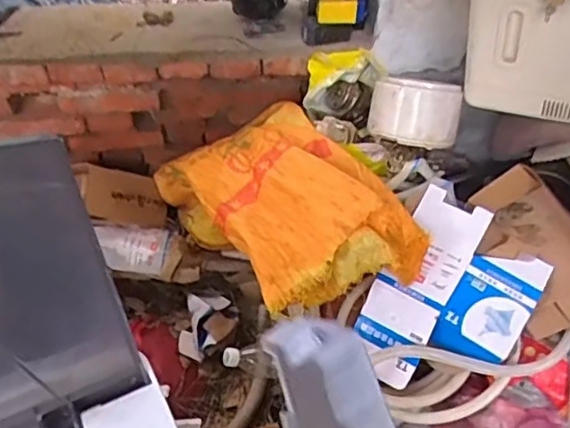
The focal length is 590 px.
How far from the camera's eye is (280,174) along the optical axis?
1.147 metres

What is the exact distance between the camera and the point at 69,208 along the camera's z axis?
405 mm

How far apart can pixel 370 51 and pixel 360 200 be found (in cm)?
39.2

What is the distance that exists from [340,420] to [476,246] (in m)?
0.710

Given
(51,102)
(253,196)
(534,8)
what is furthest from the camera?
(51,102)

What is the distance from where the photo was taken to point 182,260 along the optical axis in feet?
4.494

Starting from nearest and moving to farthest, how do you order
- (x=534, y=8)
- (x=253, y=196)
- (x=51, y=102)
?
(x=534, y=8) < (x=253, y=196) < (x=51, y=102)

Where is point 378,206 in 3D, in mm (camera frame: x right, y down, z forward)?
(167, -14, 1050)

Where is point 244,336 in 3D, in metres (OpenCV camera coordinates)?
(-0.091, 0.280, 1.348)

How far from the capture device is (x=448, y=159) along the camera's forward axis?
55.50 inches

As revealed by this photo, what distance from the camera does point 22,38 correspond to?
123.0 cm

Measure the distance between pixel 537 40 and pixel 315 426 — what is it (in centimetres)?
81.8

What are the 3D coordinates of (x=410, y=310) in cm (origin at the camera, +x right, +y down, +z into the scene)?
(23.8, 18.3, 111.9)

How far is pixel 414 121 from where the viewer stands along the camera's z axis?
114.3 centimetres

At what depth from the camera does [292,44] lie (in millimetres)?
1256

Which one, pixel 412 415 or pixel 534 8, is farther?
pixel 412 415

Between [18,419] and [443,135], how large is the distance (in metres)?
0.907

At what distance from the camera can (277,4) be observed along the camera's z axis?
1.223m

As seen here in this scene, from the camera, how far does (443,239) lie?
3.718 ft

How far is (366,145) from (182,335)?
59.2 cm

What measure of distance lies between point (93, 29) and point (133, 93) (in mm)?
157

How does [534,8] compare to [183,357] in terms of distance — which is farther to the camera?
[183,357]
